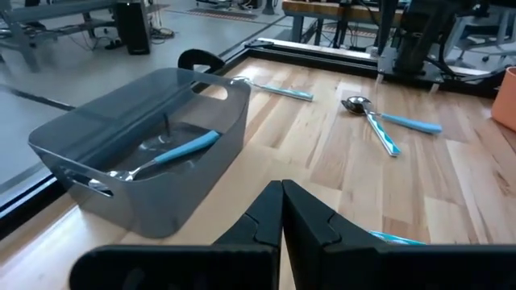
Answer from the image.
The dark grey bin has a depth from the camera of 329 millimeters.
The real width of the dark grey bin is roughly 198 millimeters.
